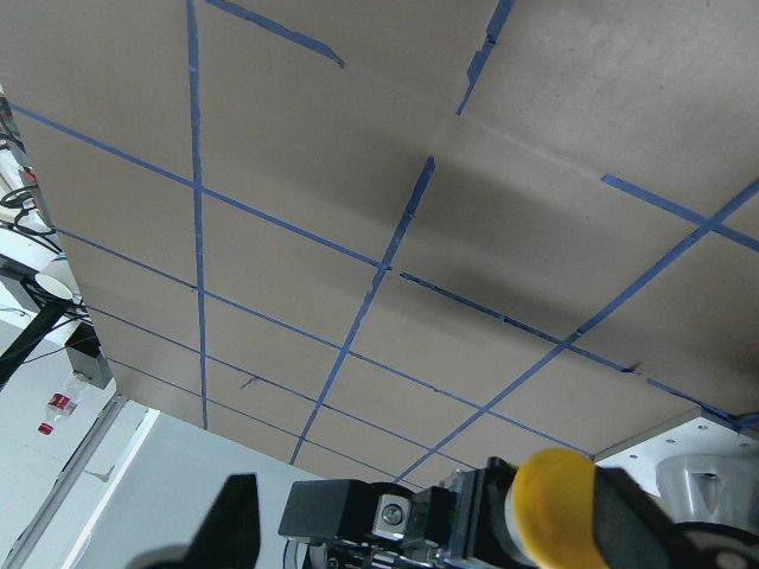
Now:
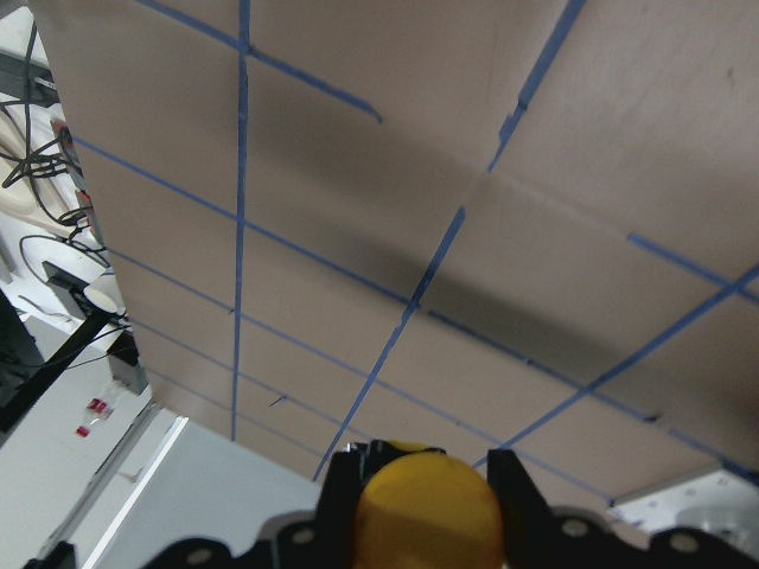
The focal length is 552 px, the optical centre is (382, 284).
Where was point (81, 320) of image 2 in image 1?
[35, 313]
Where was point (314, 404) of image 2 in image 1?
[287, 383]
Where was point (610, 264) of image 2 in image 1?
[585, 209]
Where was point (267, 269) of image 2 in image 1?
[229, 240]
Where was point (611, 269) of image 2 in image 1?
[586, 214]
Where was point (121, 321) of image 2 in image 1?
[78, 311]
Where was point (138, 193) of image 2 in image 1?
[85, 165]
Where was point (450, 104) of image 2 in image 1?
[414, 42]
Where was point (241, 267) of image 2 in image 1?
[202, 240]
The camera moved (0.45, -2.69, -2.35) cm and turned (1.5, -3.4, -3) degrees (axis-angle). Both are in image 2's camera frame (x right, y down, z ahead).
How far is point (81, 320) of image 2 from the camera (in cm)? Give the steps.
Same point in image 1: (35, 313)
Lens distortion: small
Corrected for the turn = (35, 313) rotated by (-1.5, 3.4, 3) degrees = (77, 309)
Disparity in y = 309 - 320 = -11 px
Pixels from centre = 309 - 284 = 25 px
Depth = (focal length × move down - pixels from centre × move ahead) / disparity = (552 × (-2.69) - 25 × (-2.35)) / (-11) = (-1484.88 - (-58.75)) / (-11) = -1426.13 / (-11) = 129.6 cm
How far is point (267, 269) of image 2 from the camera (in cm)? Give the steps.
Same point in image 1: (229, 240)
Lens distortion: small
Corrected for the turn = (229, 240) rotated by (-1.5, 3.4, 3) degrees = (266, 248)
Disparity in y = 248 - 269 = -21 px
Pixels from centre = 248 - 284 = -36 px
Depth = (focal length × move down - pixels from centre × move ahead) / disparity = (552 × (-2.69) - (-36) × (-2.35)) / (-21) = (-1484.88 - 84.6) / (-21) = -1569.48 / (-21) = 74.7 cm
